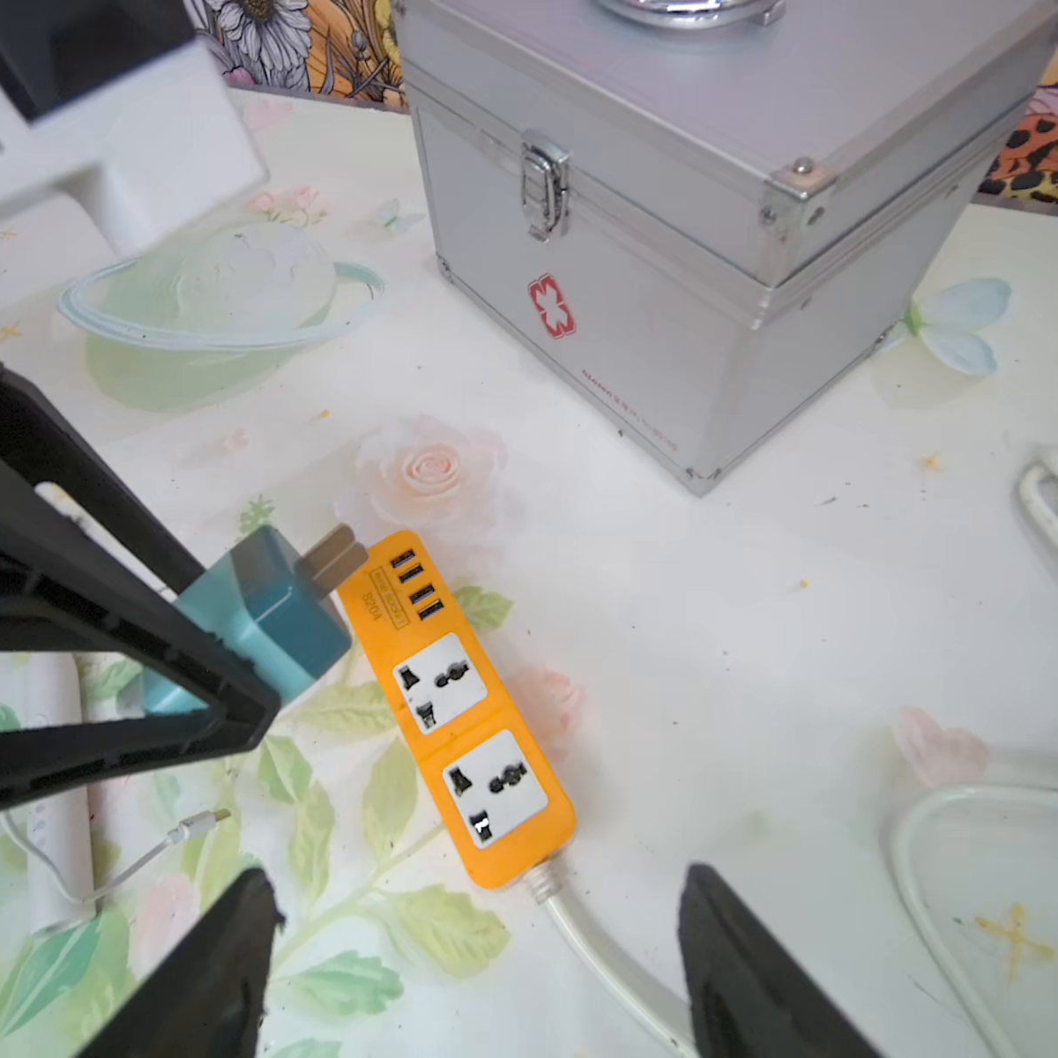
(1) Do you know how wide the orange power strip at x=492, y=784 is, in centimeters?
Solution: 4.8 centimeters
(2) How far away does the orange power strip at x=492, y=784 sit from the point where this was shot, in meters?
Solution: 0.245 meters
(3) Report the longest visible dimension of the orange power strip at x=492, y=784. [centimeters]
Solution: 15.4 centimeters
